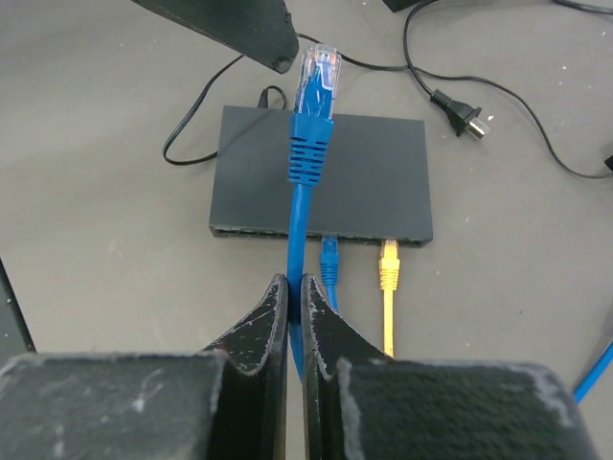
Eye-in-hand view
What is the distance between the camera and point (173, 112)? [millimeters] Approx. 311 millimeters
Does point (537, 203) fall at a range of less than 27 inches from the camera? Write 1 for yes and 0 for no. 1
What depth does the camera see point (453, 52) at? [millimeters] Approx. 357 millimeters
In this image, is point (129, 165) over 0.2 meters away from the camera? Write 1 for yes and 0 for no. 1
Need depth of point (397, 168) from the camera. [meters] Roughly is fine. Approx. 0.28 meters
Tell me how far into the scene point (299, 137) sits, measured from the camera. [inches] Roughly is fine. Approx. 5 inches
